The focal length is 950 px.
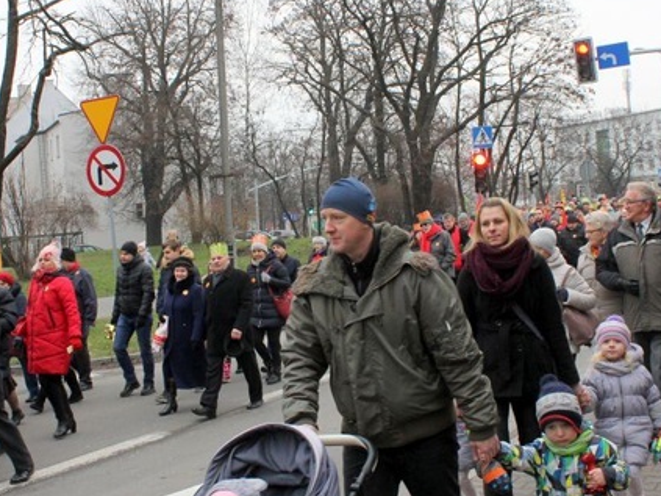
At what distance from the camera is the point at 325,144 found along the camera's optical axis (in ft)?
187

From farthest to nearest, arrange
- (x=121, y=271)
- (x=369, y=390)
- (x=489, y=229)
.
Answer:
1. (x=121, y=271)
2. (x=489, y=229)
3. (x=369, y=390)

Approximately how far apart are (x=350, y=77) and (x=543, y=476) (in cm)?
3981

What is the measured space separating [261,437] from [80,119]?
76343 millimetres

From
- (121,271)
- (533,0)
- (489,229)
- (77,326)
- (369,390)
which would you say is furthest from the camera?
(533,0)

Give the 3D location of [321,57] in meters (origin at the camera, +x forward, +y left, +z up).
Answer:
(39.09, 0.39, 7.86)

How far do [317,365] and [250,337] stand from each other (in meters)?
6.91

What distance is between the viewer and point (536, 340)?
504cm

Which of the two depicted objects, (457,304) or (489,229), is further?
(489,229)

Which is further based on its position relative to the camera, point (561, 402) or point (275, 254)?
point (275, 254)

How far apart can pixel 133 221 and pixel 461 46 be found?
38.0 meters

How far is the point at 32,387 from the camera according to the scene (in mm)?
12038

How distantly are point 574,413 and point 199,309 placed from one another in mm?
7136

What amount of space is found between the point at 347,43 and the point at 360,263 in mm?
35891

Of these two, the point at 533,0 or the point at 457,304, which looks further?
the point at 533,0

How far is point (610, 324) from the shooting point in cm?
574

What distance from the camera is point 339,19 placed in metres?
37.4

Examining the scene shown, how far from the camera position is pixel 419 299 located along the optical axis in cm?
382

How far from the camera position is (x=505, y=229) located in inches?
200

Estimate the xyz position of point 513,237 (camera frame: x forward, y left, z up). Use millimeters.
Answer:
(5043, -964, 58)

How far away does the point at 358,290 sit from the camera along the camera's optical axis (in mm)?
3895

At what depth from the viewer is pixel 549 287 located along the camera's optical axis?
5088 mm

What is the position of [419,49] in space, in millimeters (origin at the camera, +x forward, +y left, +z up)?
(38058, -3566, 7952)
